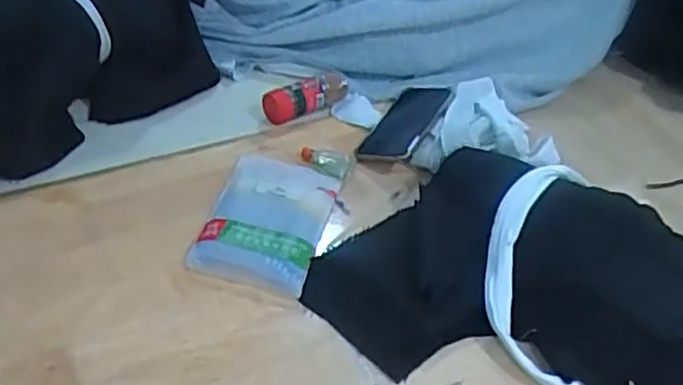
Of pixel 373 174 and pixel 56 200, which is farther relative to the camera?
pixel 373 174

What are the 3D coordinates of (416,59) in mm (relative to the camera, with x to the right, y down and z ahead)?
(101, -180, 939)

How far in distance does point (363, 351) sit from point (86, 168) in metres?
0.366

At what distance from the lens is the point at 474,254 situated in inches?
24.66

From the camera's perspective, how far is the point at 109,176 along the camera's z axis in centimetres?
73.0

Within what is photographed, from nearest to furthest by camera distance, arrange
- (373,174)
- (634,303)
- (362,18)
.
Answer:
1. (634,303)
2. (373,174)
3. (362,18)

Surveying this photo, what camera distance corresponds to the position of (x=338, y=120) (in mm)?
859

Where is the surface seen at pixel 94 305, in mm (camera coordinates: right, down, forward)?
(-216, 98, 606)

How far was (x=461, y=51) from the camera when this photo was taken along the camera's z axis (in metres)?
0.950

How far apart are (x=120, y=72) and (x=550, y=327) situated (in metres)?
0.535

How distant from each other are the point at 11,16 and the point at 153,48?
0.496ft

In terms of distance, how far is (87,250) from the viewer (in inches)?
25.52

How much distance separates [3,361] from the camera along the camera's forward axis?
0.553 meters

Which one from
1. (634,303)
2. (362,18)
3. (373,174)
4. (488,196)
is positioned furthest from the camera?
(362,18)

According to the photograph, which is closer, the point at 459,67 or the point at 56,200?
the point at 56,200

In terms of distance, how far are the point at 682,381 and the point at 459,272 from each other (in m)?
0.196

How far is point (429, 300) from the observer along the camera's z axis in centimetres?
58.8

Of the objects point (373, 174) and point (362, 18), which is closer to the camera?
point (373, 174)

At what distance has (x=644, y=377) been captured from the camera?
565 millimetres

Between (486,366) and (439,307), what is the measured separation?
0.067 metres

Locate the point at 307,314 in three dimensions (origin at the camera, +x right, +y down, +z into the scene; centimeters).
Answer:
(-3.1, 10.9, 62.2)

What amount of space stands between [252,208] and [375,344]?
0.195 metres

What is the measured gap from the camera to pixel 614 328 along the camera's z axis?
0.577 m
